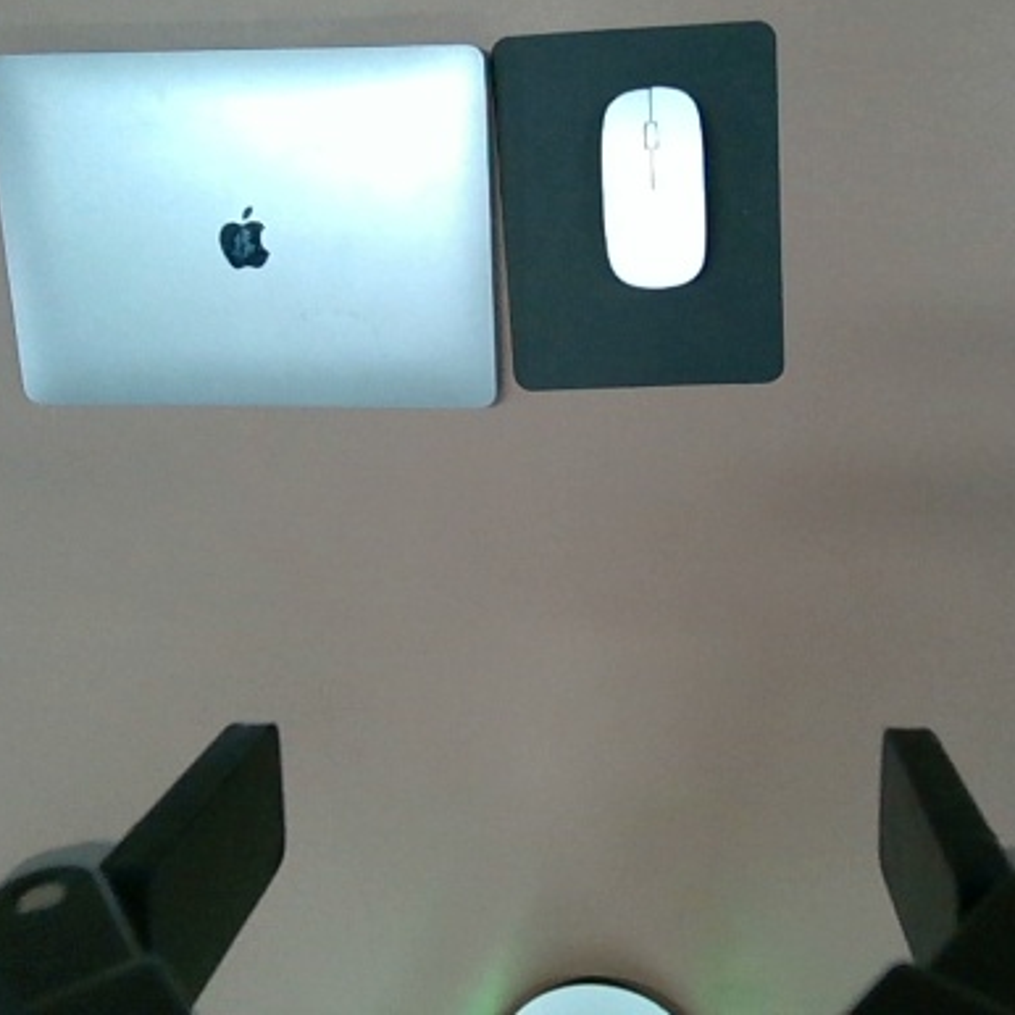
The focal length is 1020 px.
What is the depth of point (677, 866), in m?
0.68
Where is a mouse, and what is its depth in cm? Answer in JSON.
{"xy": [650, 127], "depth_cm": 57.7}
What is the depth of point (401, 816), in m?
0.69
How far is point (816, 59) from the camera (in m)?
0.58
